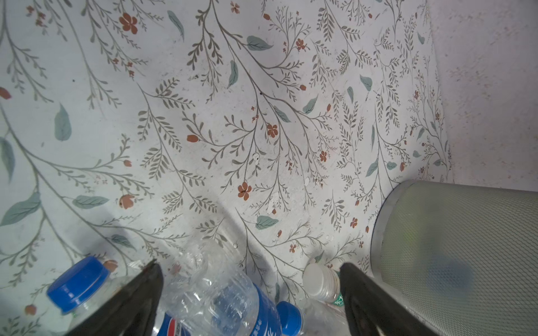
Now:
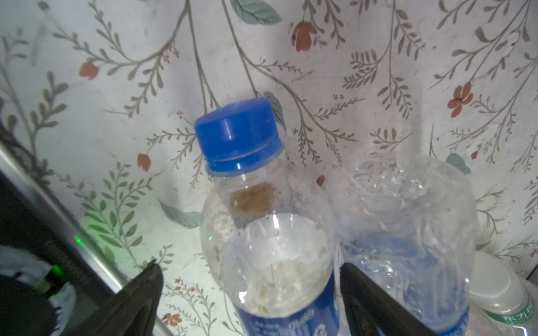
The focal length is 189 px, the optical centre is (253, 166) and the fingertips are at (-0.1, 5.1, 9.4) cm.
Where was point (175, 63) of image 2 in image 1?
[43, 244]
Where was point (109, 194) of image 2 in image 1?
out of view
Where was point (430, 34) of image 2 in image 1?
[205, 172]
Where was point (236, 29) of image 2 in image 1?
[81, 214]
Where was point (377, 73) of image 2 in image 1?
[183, 199]
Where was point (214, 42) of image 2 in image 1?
[68, 225]
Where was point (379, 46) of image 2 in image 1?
[177, 188]
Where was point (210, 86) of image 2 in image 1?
[72, 247]
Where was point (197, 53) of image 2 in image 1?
[57, 234]
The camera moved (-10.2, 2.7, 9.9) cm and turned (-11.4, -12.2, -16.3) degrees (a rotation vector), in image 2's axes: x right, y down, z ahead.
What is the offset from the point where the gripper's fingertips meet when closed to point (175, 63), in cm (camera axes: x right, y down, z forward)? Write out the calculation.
In image 1: (43, 244)
Lens distortion: small, but non-square pixels can throw off triangulation
Estimated depth: about 9.1 cm
Right of the camera: about -3.7 cm
Down from the camera: about -4.7 cm
From the fingertips = (right, down, depth) - fingertips = (-3.7, -4.7, 9.1) - (-0.1, 5.1, 9.4) = (-3.6, -9.8, -0.3) cm
Between the fingers? no
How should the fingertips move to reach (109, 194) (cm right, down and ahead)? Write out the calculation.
In image 1: out of view, so can't triangulate
Estimated depth: about 10.6 cm
Right of the camera: about -8.1 cm
Down from the camera: about 1.4 cm
From the fingertips = (right, down, depth) - fingertips = (-8.1, 1.4, 10.6) - (-0.1, 5.1, 9.4) = (-8.0, -3.7, 1.2) cm
Between the fingers? no
